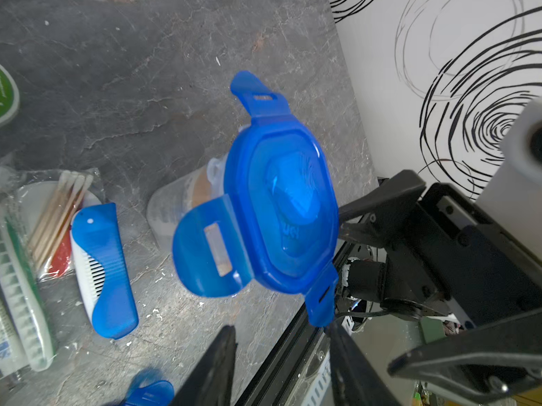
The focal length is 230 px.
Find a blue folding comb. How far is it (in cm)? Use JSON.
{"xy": [102, 273], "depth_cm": 17.3}
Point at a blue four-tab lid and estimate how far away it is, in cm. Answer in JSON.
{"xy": [277, 168], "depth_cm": 11.3}
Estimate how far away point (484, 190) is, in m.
0.15
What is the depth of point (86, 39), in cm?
18.4
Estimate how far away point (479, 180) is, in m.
0.50
